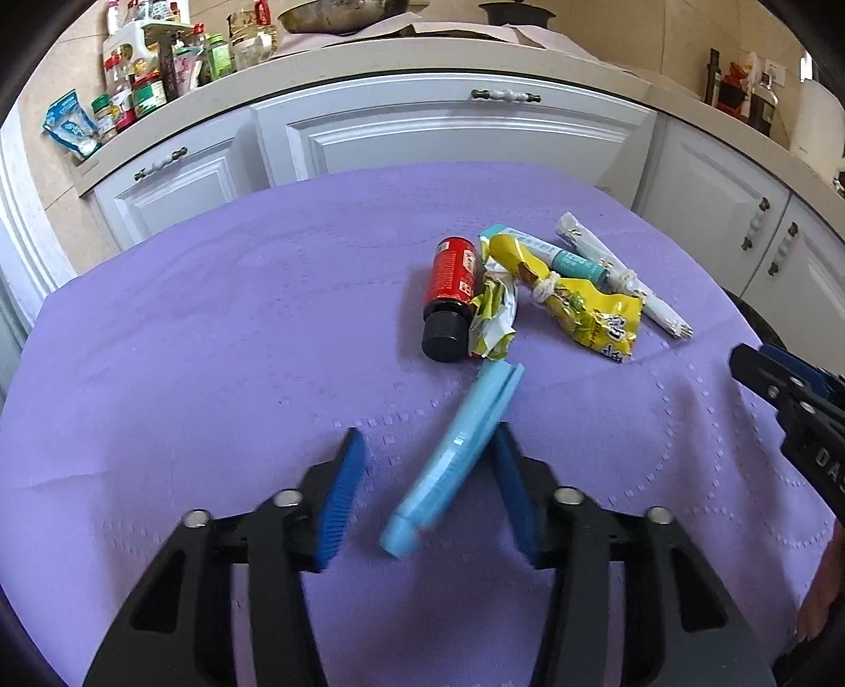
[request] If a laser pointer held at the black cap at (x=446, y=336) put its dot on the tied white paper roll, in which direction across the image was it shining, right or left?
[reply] right
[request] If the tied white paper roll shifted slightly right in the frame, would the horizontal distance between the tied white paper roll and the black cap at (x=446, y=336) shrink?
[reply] no
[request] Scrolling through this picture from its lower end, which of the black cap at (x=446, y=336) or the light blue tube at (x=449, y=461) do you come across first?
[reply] the light blue tube
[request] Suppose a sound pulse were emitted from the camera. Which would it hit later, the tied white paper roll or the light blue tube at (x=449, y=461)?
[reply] the tied white paper roll
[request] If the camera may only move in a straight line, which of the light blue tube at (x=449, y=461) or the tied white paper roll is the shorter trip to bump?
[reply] the light blue tube
